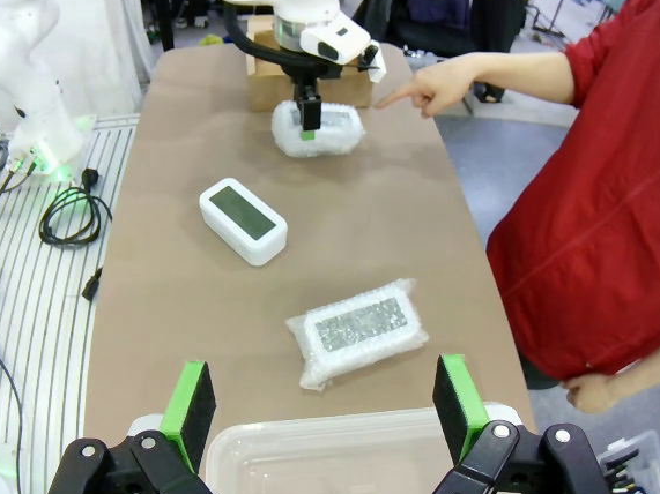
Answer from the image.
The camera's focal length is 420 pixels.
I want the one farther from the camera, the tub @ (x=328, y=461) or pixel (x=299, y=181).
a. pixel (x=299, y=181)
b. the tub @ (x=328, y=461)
a
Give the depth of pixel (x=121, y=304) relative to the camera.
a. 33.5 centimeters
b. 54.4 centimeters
b
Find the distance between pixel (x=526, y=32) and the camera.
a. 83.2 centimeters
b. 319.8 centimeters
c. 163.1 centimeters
b
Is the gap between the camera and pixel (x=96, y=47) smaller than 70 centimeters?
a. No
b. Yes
a
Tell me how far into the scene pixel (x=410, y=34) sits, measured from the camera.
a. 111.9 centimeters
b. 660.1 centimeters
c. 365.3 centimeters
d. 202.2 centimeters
d
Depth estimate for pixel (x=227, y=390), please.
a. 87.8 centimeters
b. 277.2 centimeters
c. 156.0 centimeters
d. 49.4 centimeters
d
